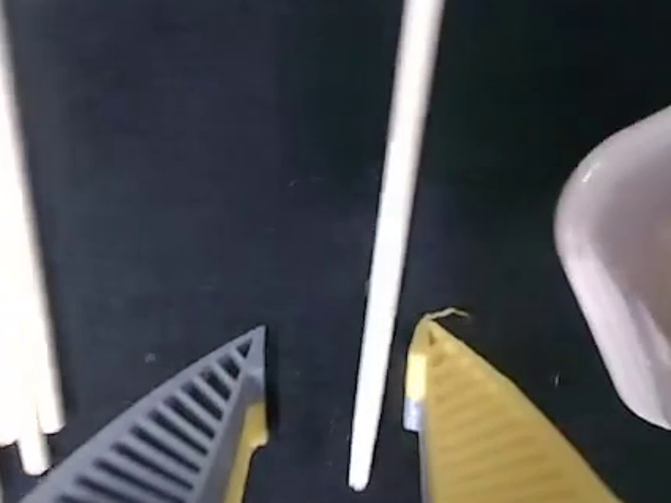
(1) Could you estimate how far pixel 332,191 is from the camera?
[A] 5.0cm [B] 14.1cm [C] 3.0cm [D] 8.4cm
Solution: B
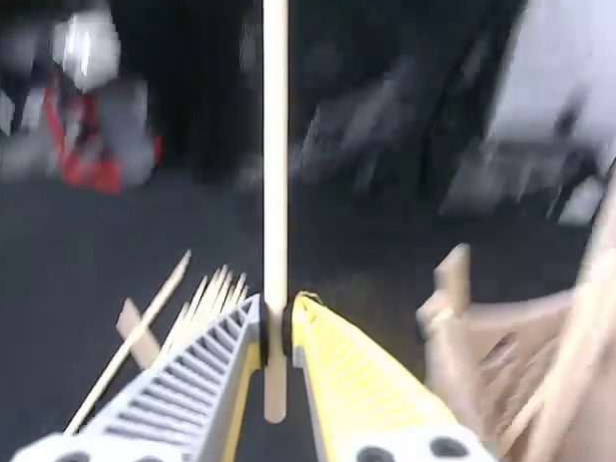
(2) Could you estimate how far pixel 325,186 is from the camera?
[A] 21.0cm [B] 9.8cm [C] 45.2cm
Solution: C
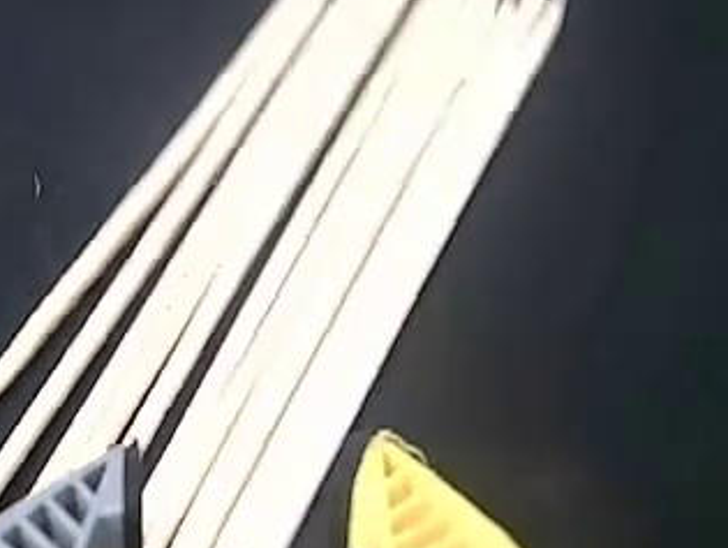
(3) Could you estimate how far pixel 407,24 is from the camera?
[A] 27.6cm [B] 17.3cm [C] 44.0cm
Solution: A
